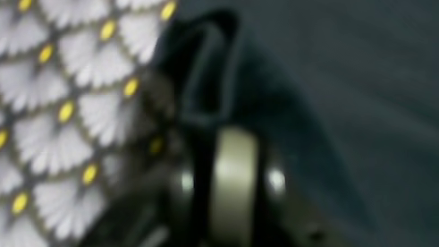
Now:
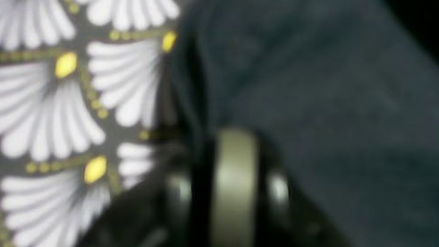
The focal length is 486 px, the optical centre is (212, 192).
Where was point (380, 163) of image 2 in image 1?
out of view
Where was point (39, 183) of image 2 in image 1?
[140, 20]
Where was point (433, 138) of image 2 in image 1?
out of view
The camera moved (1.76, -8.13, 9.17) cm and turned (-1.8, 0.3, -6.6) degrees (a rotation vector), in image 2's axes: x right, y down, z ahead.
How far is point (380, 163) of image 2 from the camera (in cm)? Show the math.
In image 1: out of view, so can't triangulate
Depth ≈ 12.0 cm
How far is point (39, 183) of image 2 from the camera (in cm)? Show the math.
In image 1: (140, 20)
Lens distortion: small
Corrected for the turn = (140, 20) rotated by (1.8, -0.3, 6.6) degrees = (158, -5)
Parallax in y = -5 − 183 = -188 px
Pixels from centre = -5 − 192 = -197 px
Depth = (focal length × move down − pixels from centre × move ahead) ÷ parallax = (486 × (-8.13) − (-197) × 9.17) ÷ (-188) = (-3951.18 − (-1806.49)) ÷ (-188) = -2144.69 ÷ (-188) = 11.4 cm
